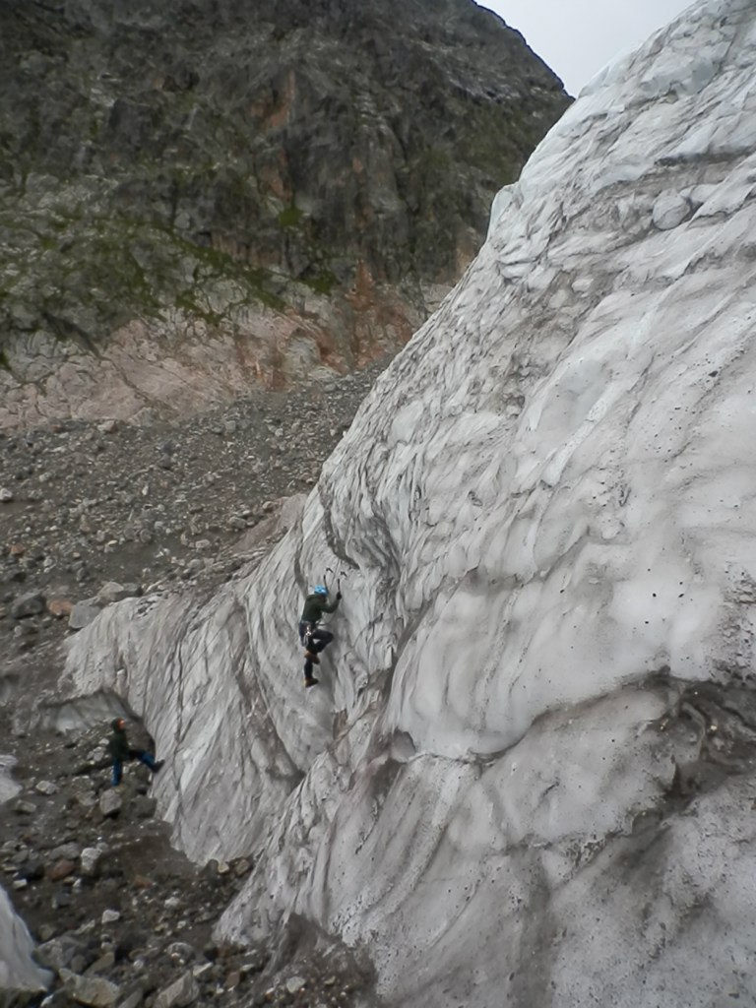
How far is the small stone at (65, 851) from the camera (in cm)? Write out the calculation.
Endpoints: (50, 852), (80, 850)
True size ≈ 35.7 cm
Size in pixels = √((80 - 50)² + (852 - 850)²) = 30 px
Focal length ≈ 700 px
Depth = focal length · true size / size in pixels = 700 · 35.7 / 30 = 833.0 cm
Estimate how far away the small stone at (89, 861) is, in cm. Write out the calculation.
Endpoints: (94, 846), (83, 874)
True size ≈ 33.8 cm
Size in pixels = √((94 - 83)² + (874 - 846)²) = 30 px
Depth = focal length · true size / size in pixels = 700 · 33.8 / 30 = 788.7 cm
